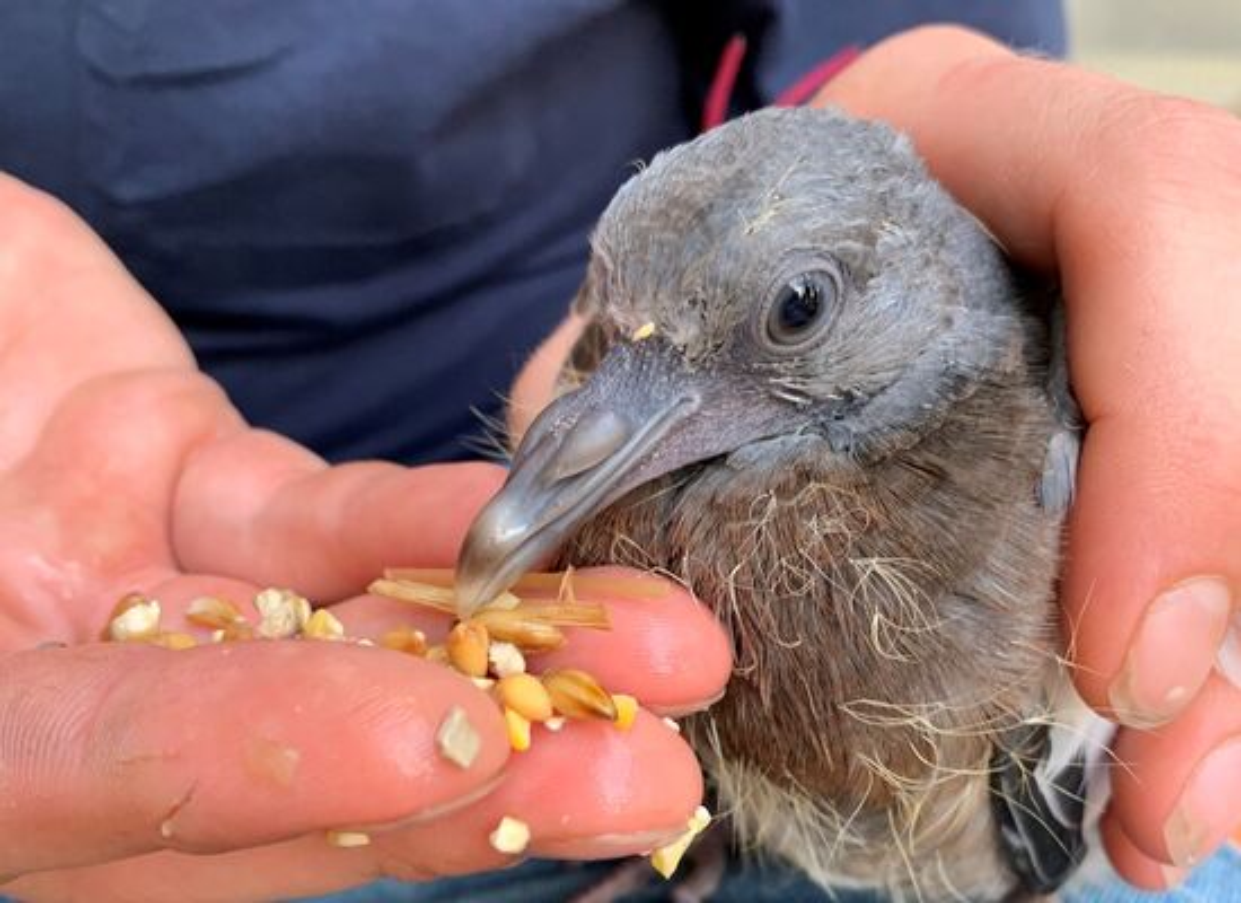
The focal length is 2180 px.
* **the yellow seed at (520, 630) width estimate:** 0.4 centimeters
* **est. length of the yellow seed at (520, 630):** 1.1 centimeters
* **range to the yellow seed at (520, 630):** 25.9 centimeters
